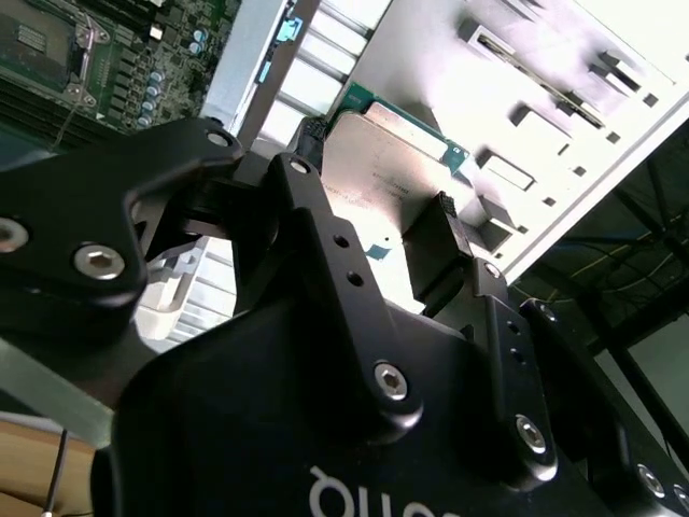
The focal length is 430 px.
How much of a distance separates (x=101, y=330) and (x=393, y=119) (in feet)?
0.348

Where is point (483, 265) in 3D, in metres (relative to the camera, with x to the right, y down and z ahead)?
(0.043, 0.003, 0.129)

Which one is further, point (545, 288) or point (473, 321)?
point (545, 288)

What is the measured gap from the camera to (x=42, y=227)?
0.208 ft

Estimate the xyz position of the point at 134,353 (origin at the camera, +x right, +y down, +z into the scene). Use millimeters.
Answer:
(-33, 15, 67)

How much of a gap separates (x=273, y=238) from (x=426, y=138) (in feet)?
0.220

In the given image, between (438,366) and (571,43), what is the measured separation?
35.6 cm

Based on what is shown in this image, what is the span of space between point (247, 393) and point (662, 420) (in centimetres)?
150.9

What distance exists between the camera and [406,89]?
0.361 metres

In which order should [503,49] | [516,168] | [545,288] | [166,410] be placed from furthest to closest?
[545,288]
[516,168]
[503,49]
[166,410]

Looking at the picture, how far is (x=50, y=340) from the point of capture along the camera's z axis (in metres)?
0.062

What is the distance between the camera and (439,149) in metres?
0.143

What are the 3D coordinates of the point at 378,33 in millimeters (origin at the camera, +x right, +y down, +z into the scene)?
(29, -176, 334)

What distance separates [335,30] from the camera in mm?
336

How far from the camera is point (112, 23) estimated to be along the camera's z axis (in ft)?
1.033

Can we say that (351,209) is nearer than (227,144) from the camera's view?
No

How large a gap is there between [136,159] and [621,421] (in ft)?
0.399

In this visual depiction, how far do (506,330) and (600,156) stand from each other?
38.8 centimetres

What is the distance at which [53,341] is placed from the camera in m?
0.062

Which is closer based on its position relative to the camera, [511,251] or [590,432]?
[590,432]

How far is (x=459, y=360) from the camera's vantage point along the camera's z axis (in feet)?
0.305

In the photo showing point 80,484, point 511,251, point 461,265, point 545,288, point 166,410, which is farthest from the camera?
point 545,288

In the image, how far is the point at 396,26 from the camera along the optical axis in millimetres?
331
